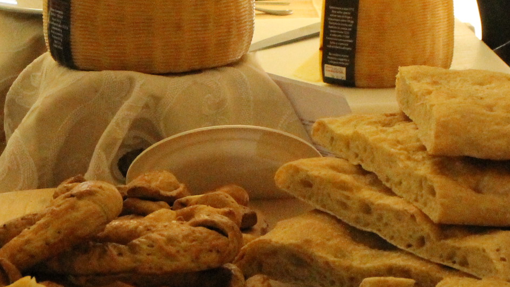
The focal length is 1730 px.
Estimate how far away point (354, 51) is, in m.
2.149
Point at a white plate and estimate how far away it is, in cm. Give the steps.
Position in the image: (226, 159)
Edge pixels: (133, 161), (316, 154)
Size in pixels = √((316 - 133)² + (161 - 154)²) = 183 px
Real size ≈ 20.4 cm
Distance = focal length × real size / size in pixels = 1730 × 20.4 / 183 = 192.9 cm
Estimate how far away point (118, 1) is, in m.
1.999
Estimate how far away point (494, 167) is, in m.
1.625
